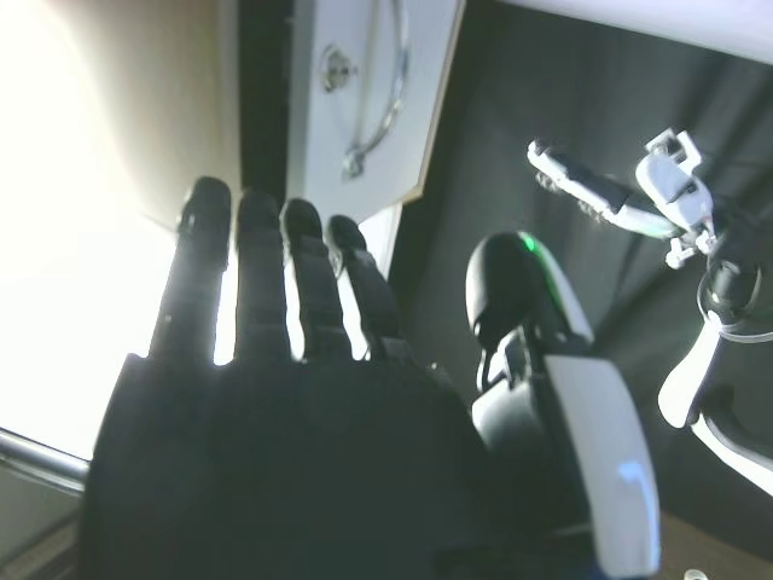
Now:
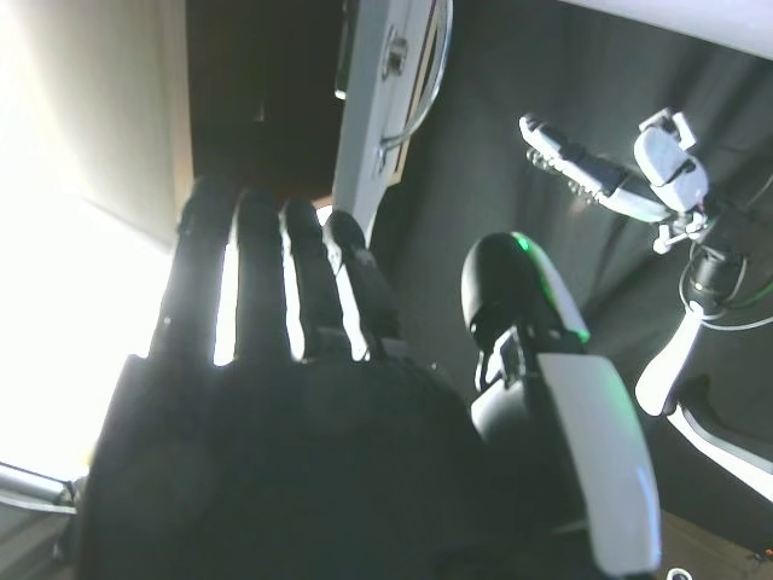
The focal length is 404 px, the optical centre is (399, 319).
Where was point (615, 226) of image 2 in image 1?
[632, 243]
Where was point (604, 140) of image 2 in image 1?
[615, 161]
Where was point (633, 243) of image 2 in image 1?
[650, 258]
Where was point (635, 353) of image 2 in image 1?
[657, 362]
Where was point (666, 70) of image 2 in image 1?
[677, 90]
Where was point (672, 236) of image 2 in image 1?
[683, 249]
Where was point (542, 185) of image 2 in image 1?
[559, 201]
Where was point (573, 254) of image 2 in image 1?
[591, 267]
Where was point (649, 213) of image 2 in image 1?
[657, 228]
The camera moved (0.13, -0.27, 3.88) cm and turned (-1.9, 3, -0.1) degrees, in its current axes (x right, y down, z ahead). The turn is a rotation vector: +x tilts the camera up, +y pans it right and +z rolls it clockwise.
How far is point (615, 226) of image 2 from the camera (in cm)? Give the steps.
Match in image 1: (632, 243)
Lens distortion: small
With the camera's turn undone = (632, 243) rotated by (1.9, -3, 0.1) degrees = (606, 232)
Disparity in x = 606 - 615 = -9 px, too small to triangulate
Depth by eye ≈ 86.1 cm
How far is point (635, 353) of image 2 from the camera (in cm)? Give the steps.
Match in image 1: (657, 362)
Lens distortion: small
With the camera's turn undone = (657, 362) rotated by (1.9, -3, 0.1) degrees = (627, 348)
Disparity in x = 627 - 635 = -8 px, too small to triangulate
Depth by eye ≈ 94.6 cm
